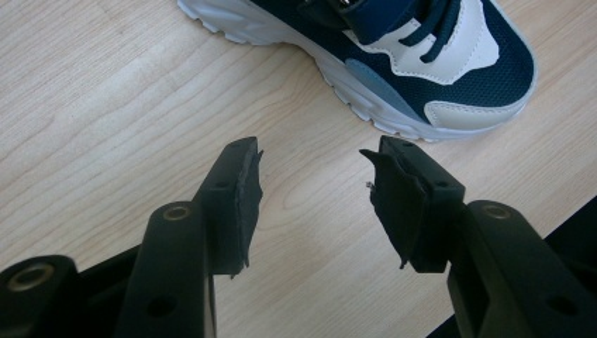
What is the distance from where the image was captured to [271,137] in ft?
0.643

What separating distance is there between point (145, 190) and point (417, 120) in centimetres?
17.1

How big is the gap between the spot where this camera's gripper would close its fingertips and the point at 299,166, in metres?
0.090

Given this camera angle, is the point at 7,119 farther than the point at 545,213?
No

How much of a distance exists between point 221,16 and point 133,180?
0.113 m

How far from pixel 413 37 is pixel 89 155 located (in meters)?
0.200

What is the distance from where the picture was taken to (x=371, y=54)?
0.527 ft

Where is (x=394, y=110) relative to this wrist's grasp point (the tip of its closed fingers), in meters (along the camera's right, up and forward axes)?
(0.053, 0.030, 0.074)

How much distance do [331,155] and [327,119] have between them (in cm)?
2.4

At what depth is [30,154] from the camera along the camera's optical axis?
18.4 centimetres

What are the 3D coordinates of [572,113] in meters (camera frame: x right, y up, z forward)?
(0.192, 0.039, 0.213)

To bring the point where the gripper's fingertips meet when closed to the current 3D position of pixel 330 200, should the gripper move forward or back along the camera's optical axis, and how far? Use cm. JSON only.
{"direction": "forward", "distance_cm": 9.2}

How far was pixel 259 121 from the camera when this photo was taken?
0.195 meters

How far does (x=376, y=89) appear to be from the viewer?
6.84 inches

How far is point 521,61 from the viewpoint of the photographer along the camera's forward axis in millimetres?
180

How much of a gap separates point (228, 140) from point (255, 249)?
72 millimetres

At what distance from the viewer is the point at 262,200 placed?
19.6 cm

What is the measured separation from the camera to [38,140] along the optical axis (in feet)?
0.605

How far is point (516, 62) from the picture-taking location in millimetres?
179

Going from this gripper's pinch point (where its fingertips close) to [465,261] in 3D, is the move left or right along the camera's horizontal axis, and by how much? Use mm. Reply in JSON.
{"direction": "right", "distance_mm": 35}

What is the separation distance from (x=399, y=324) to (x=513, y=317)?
0.574 ft

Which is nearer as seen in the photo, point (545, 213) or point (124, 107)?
point (124, 107)

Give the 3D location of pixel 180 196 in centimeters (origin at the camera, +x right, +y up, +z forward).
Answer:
(-7.4, -1.7, 19.2)

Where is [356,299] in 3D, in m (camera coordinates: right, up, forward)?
(0.038, -0.086, 0.201)
